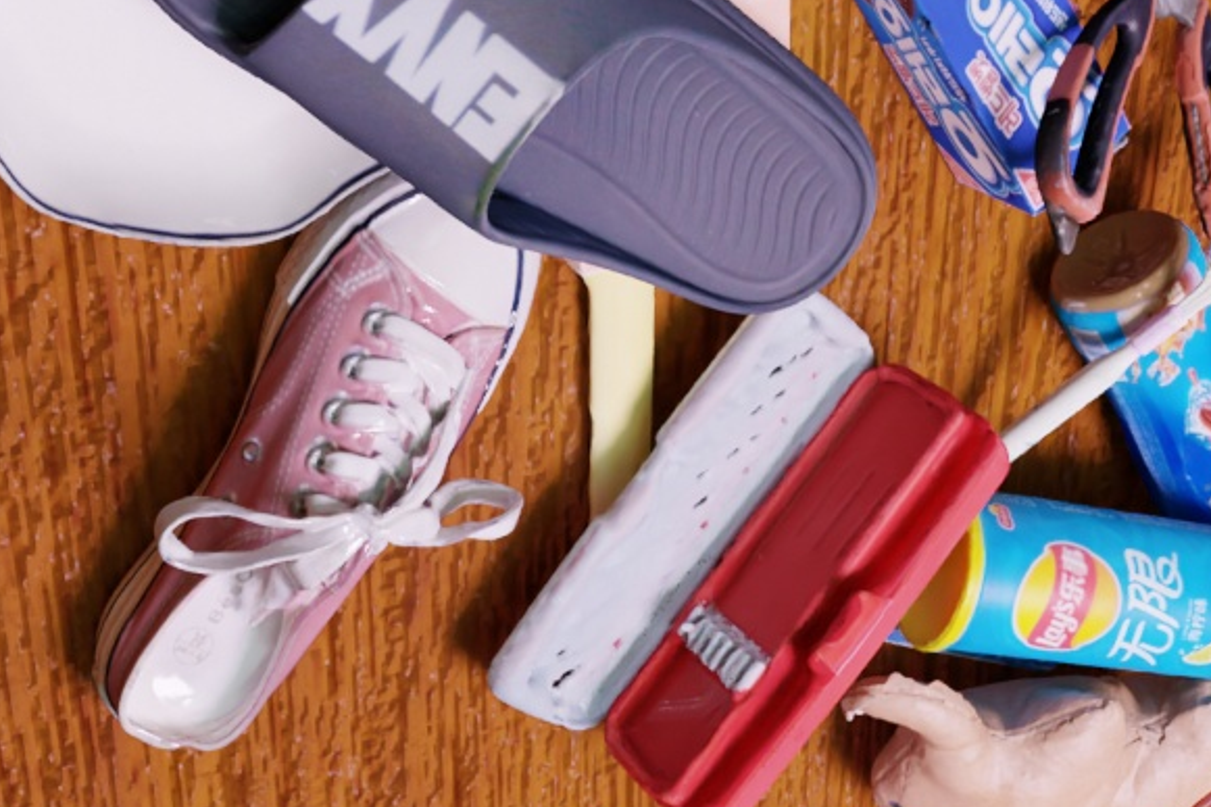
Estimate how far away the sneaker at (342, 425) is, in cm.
65.3
